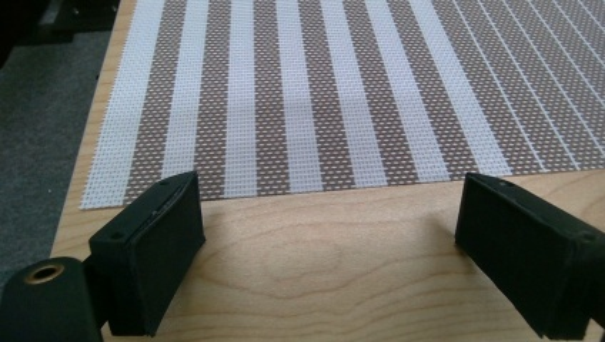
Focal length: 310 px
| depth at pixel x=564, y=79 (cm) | 13.1 |
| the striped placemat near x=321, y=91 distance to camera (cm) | 12.8 |
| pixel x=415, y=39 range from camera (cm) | 14.3 |
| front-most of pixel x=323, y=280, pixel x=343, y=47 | pixel x=323, y=280 |
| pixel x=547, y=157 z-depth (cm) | 11.3 |
